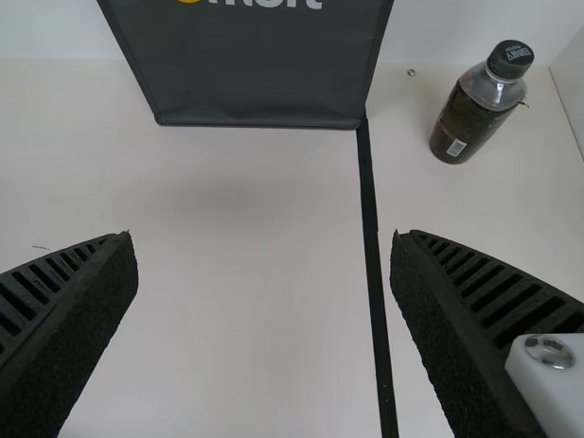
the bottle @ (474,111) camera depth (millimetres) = 417
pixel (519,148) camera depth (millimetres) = 528
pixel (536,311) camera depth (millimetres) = 74
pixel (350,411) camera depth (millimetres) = 383
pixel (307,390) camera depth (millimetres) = 392
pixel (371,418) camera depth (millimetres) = 380
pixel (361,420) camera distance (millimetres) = 380
